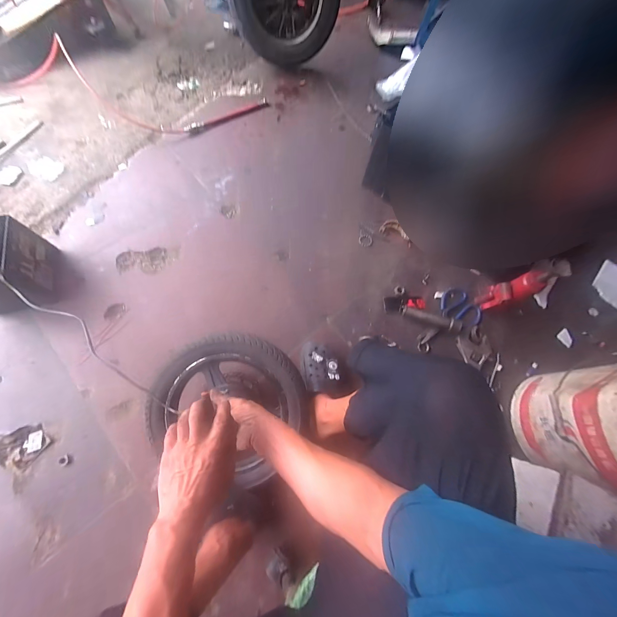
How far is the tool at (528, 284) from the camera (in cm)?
71.3
